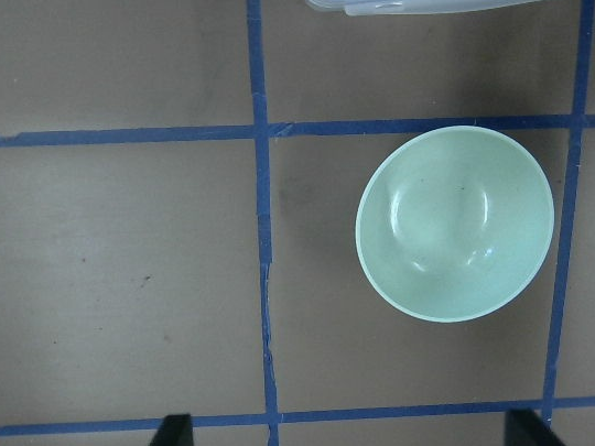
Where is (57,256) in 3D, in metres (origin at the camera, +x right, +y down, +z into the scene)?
(-0.186, 0.026, 0.401)

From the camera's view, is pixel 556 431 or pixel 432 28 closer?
pixel 432 28

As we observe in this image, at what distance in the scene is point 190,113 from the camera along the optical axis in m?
0.380

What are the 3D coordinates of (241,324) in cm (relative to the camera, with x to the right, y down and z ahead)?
(-4.5, 8.3, 41.6)

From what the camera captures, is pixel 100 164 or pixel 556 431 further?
pixel 556 431

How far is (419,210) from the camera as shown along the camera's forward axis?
39.6cm

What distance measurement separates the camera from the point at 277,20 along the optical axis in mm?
367

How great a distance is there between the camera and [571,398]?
43.7cm

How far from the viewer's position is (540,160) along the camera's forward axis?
1.289 feet

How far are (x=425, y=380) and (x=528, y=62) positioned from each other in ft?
0.871

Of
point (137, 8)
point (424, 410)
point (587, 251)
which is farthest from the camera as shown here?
point (424, 410)

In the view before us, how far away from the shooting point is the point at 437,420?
1.441 ft

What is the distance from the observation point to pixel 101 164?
1.268 ft

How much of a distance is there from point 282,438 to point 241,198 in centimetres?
21.3

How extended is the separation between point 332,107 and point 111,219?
0.188 metres

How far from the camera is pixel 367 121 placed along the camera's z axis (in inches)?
15.12

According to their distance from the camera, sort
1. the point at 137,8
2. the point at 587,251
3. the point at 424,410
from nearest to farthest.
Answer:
the point at 137,8
the point at 587,251
the point at 424,410

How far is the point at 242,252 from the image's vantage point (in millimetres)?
403

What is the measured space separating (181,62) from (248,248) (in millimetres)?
145

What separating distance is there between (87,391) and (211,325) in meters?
0.120

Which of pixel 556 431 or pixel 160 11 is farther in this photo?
pixel 556 431

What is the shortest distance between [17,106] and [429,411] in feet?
1.334

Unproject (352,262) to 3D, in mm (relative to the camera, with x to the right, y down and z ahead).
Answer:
(44, 32, 408)
